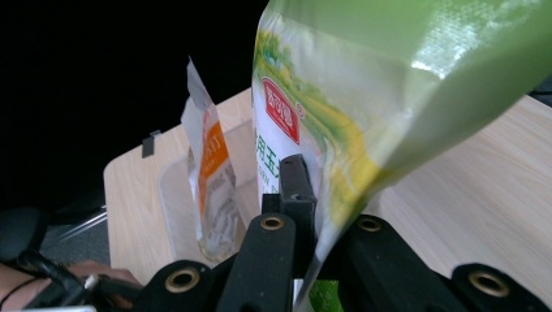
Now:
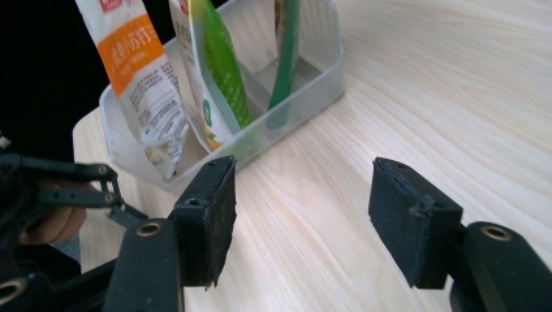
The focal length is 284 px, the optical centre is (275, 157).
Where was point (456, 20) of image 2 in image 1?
[484, 148]
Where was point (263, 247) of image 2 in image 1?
out of view
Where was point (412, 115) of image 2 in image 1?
[441, 241]
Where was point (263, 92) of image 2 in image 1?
hidden
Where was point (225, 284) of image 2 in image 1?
out of view
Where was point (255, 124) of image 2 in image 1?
hidden
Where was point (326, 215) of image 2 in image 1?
out of view
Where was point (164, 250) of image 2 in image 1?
on the gripper
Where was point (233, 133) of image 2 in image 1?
hidden
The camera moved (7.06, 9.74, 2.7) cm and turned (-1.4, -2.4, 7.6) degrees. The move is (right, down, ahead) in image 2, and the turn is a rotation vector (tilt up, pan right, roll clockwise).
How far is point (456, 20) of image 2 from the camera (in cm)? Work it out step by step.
Match in image 1: (484, 148)
Lens distortion: small
Without the rotation = (484, 148) rotated by (1.4, 2.4, -7.6) degrees = (500, 111)
Parallax in y = 111 - 20 = 91 px
Pixels from centre = 111 - 157 = -46 px
Depth = (focal length * move down - pixels from centre * move ahead) / parallax = (284 * 9.74 - (-46) * 2.7) / 91 = (2766.16 - (-124.2)) / 91 = 2890.36 / 91 = 31.8 cm
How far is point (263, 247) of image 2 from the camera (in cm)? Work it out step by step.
Match in image 1: out of view, so can't triangulate
Depth ~ 24.8 cm
